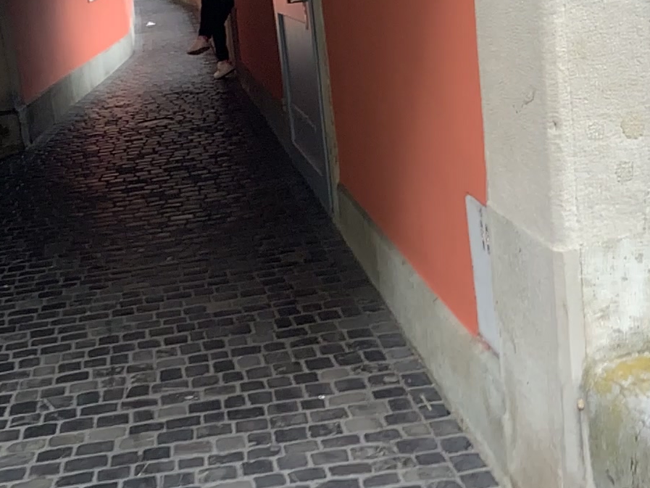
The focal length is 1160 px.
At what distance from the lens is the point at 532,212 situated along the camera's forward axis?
2.44 m

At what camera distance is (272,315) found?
425 centimetres

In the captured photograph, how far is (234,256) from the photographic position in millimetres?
4950

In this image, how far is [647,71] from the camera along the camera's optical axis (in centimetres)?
226

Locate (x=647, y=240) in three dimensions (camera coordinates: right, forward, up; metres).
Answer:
(0.64, 2.37, 0.01)

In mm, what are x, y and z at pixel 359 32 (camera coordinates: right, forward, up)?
(124, 4210, 766)

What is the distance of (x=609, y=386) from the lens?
226 centimetres

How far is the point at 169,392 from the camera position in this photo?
3.68 metres

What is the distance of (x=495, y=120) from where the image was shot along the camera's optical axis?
247 cm

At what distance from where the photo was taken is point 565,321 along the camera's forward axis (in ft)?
7.82

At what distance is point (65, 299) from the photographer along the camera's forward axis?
4612 millimetres
